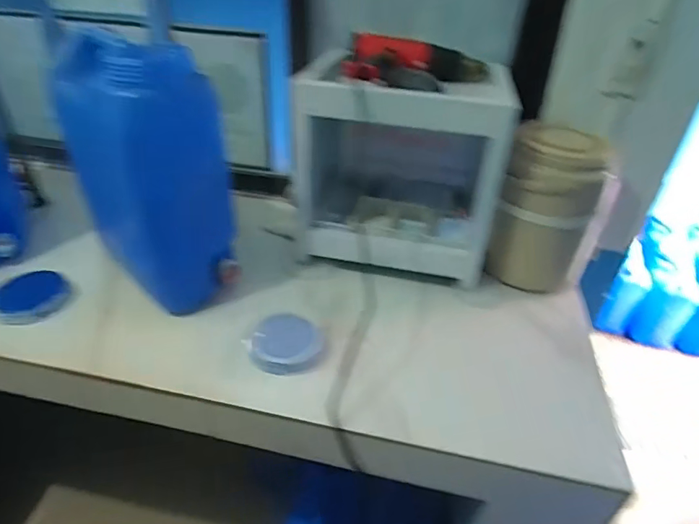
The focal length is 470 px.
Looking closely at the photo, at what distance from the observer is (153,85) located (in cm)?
62.8

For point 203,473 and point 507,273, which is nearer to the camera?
point 507,273

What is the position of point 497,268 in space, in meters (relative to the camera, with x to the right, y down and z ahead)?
(0.292, 0.012, 0.923)

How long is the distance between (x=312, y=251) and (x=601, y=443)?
0.593 meters

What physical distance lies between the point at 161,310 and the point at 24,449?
755 millimetres

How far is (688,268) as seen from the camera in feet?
7.454

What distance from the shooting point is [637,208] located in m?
1.015

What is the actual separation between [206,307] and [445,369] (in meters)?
0.444

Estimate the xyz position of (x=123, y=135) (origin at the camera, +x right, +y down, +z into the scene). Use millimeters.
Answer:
(-307, -173, 636)

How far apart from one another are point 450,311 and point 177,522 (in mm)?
1054

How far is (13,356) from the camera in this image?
0.727 metres

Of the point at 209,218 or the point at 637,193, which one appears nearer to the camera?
the point at 209,218

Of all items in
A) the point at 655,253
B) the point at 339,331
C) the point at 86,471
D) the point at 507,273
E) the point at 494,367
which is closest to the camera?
the point at 339,331

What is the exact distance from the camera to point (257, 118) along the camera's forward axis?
107.1cm

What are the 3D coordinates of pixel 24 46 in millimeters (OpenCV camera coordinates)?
(-739, -491, 1062)

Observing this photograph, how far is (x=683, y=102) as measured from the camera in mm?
878

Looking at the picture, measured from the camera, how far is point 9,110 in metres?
1.098

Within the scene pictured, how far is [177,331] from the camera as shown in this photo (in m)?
0.816

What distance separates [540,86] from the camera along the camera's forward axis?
89.0 centimetres

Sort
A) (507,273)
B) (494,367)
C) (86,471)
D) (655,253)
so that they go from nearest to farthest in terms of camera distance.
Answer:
(494,367) < (507,273) < (86,471) < (655,253)

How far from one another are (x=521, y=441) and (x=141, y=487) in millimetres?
1132

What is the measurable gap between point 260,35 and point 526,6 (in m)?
0.522

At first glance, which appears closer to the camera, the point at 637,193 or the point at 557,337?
the point at 557,337
